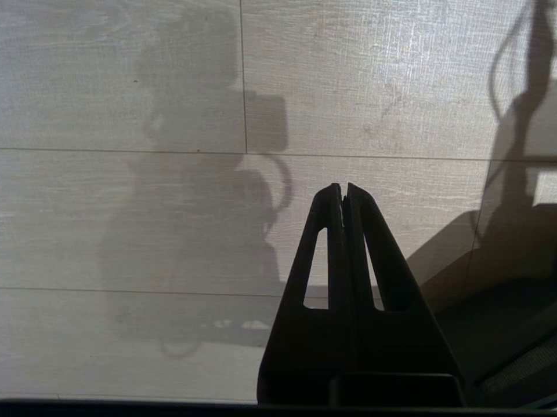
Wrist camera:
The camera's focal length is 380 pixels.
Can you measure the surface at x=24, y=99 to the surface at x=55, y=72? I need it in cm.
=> 5.1
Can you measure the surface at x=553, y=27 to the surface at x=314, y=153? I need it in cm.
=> 27.5
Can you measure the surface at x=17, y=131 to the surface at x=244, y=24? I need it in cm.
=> 29.3
